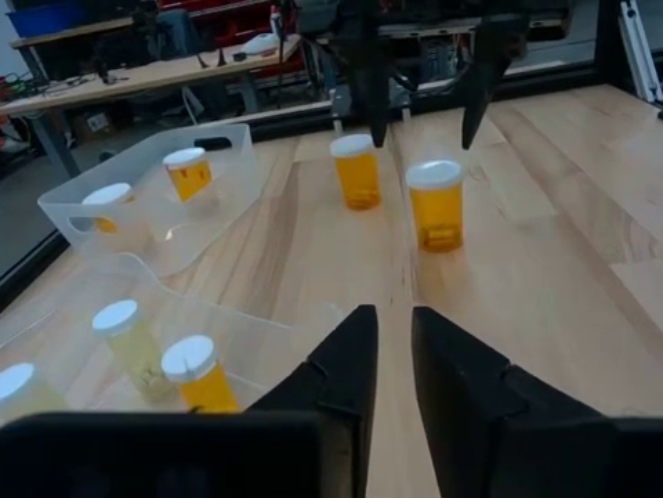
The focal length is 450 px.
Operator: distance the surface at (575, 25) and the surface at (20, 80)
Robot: 3.357 m
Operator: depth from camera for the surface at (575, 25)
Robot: 0.270 m
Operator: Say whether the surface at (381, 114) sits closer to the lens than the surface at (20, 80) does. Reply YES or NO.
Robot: YES
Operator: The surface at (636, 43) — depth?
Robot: 0.574 m
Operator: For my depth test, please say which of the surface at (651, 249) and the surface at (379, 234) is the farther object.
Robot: the surface at (379, 234)
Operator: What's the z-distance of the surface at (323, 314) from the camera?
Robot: 0.335 m
